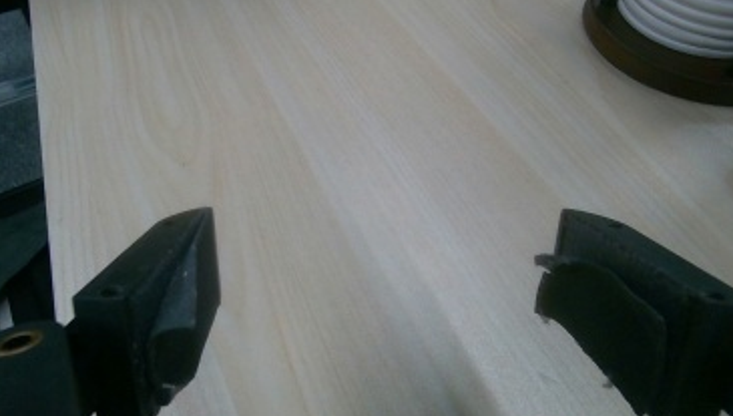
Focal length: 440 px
Question: From the viewpoint of this shot, is pixel column 141, row 268 under 12 centimeters away?
A: Yes
B: No
Answer: A: Yes

Question: Is pixel column 278, row 246 out past 9 centimeters from the camera?
A: No
B: Yes
Answer: B: Yes

Question: Length of the straight line joining pixel column 73, row 173 and pixel column 278, row 246?
A: 10.5 centimeters
B: 6.8 centimeters
Answer: A: 10.5 centimeters

Question: Depth estimate for pixel column 655, row 95, please.
A: 32.9 centimeters
B: 20.3 centimeters
Answer: B: 20.3 centimeters

Question: Estimate how far from the lens pixel column 189, row 103 is.
A: 21.0 centimeters
B: 11.6 centimeters
C: 68.6 centimeters
D: 37.9 centimeters
Answer: A: 21.0 centimeters

Question: How far away does pixel column 258, row 370 sit from the point where this was shot?
A: 43.6 centimeters
B: 20.7 centimeters
C: 30.0 centimeters
D: 14.2 centimeters
Answer: D: 14.2 centimeters

Question: What depth does the camera see pixel column 495, row 294 at?
A: 4.0 centimeters
B: 15.5 centimeters
C: 7.9 centimeters
D: 2.1 centimeters
Answer: B: 15.5 centimeters

Question: Give me the depth of pixel column 73, row 173.
A: 116.2 centimeters
B: 18.9 centimeters
C: 34.6 centimeters
D: 63.4 centimeters
Answer: B: 18.9 centimeters

